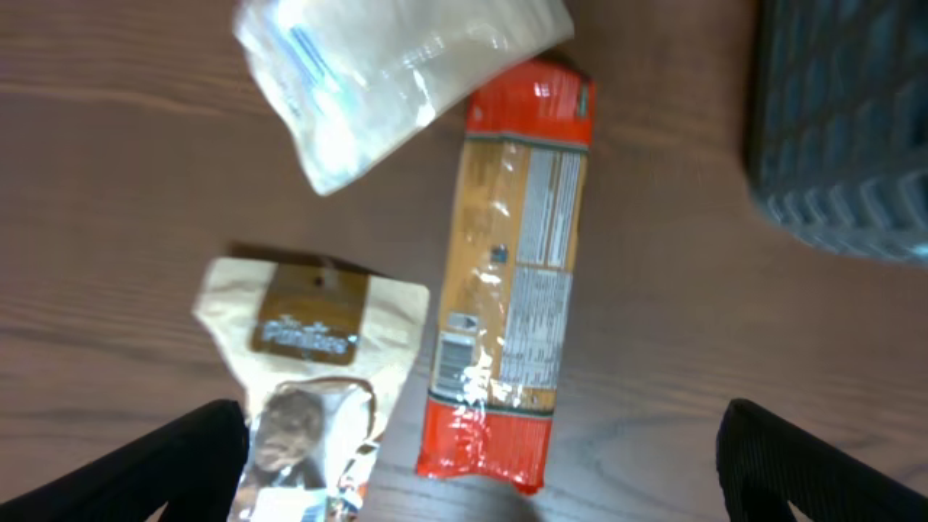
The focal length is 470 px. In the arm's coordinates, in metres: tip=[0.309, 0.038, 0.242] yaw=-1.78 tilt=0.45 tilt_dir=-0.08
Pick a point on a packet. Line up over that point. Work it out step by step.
Packet: at (529, 118)
Spot straight below the gripper: (485, 310)
Error right in the picture ≈ 0.028 m
Error up in the picture ≈ 0.125 m
Picture right, in the arm's axes = (cos(yaw), sin(yaw)) = (cos(-1.78), sin(-1.78)) = (-0.208, -0.978)
Picture up, in the arm's axes = (-sin(yaw), cos(yaw)) = (0.978, -0.208)
Move = error right · picture right + error up · picture up = 0.028 · (-0.208, -0.978) + 0.125 · (0.978, -0.208) = (0.116, -0.053) m
New position = tip + move = (0.309, 0.038) + (0.116, -0.053) = (0.425, -0.015) m
Distance to move = √(0.116² + (-0.053)²) = 0.128 m
Already lined up (within 0.02 m)? 0.128 ≥ 0.02, so no
